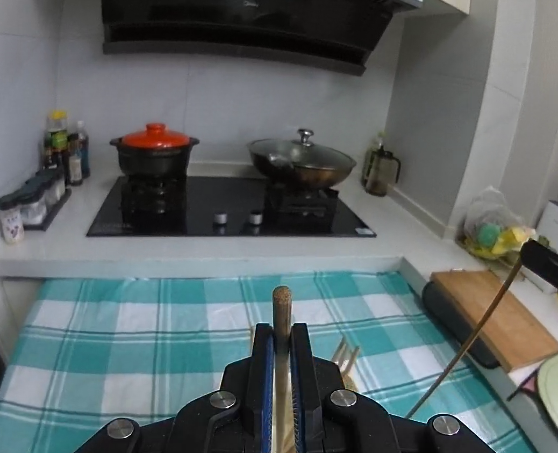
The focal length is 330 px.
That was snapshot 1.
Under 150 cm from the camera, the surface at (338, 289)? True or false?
true
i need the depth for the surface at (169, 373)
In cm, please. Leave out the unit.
46.4
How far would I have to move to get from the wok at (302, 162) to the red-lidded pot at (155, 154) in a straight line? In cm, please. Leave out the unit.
37.5
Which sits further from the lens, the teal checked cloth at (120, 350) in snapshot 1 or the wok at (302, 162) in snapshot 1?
wok
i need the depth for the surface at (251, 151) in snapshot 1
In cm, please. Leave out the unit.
90.4
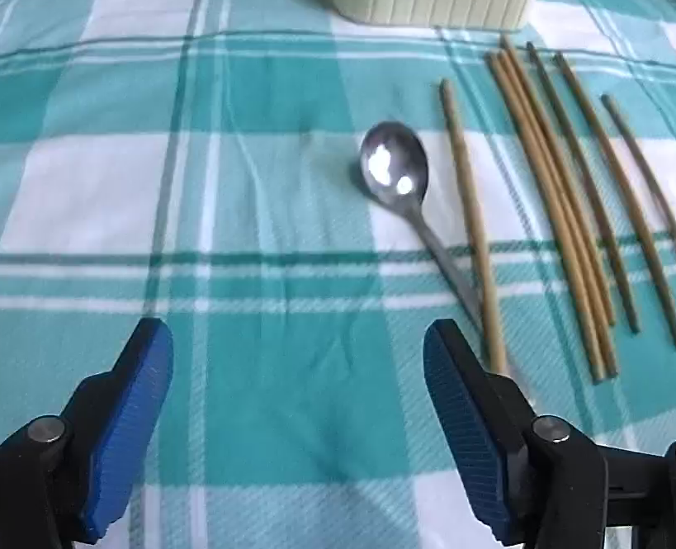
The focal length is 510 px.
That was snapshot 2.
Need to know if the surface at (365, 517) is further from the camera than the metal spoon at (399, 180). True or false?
false
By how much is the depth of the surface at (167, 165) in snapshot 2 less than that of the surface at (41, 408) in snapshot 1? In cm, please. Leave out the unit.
10.4
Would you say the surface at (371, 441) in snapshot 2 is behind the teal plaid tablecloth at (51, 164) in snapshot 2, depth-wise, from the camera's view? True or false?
false
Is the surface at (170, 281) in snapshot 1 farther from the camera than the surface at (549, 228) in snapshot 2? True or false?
true
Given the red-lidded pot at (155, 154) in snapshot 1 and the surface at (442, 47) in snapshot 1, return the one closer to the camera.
red-lidded pot at (155, 154) in snapshot 1
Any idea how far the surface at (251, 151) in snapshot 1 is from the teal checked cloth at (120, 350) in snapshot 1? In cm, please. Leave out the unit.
62.0
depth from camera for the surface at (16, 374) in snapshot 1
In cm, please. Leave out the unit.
37.4
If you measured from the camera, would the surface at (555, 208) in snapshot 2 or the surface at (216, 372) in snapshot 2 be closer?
surface at (216, 372) in snapshot 2
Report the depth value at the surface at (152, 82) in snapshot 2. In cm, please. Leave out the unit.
26.7
